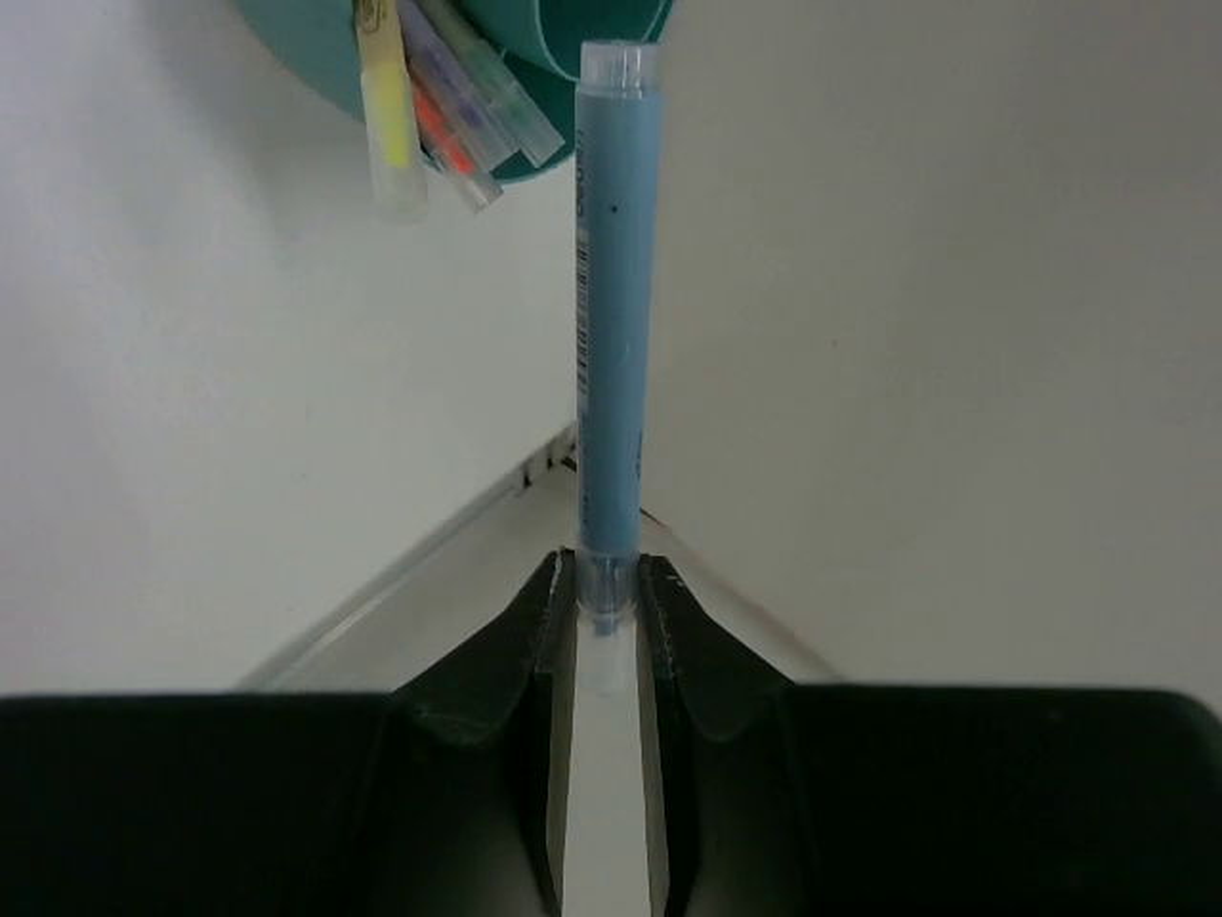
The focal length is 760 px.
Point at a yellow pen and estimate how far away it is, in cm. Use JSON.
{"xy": [401, 195], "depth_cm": 19.2}
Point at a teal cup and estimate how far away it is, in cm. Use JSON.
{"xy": [308, 33], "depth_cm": 20.7}
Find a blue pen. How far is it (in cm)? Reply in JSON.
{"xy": [617, 90], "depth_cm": 9.5}
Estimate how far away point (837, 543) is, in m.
0.540
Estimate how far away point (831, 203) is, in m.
0.399
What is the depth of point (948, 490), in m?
0.445
